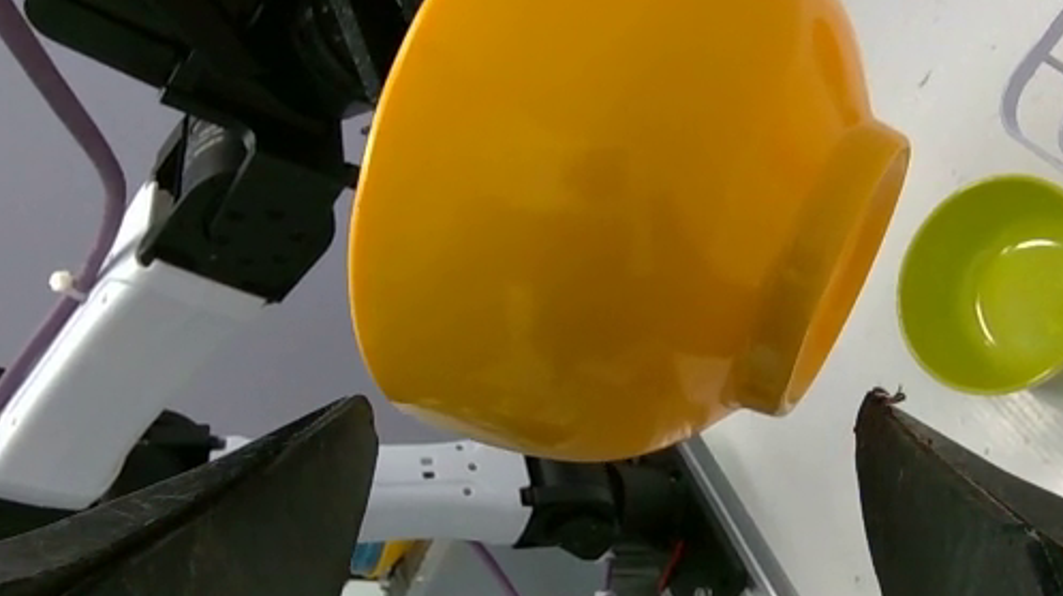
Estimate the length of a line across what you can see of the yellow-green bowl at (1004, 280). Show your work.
Physical size ≈ 11.3 cm
Opposite edges: (1002, 176), (1002, 394)
Apparent size = 394 − 176 = 218 px
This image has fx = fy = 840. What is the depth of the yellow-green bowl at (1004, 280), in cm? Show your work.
Depth = focal length × physical size ÷ apparent size = 840 × 11.3 ÷ 218 = 43.5 cm
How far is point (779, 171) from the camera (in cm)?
11.8
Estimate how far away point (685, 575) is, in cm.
63.0
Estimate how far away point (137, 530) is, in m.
0.09
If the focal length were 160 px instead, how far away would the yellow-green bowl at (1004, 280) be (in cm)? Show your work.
Depth = focal length × physical size ÷ apparent size = 160 × 11.3 ÷ 218 = 8.3 cm
